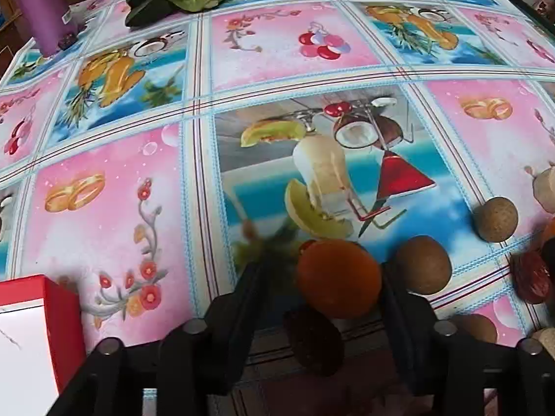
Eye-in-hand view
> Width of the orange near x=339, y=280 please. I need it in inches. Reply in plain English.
1.2 in wide.
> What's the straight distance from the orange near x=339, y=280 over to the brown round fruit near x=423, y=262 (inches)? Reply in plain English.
Roughly 1.5 in in a straight line.
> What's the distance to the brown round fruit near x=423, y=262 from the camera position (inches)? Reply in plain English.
It's 4.4 in away.
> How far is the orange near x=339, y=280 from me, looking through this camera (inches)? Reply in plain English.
Its depth is about 3.9 in.
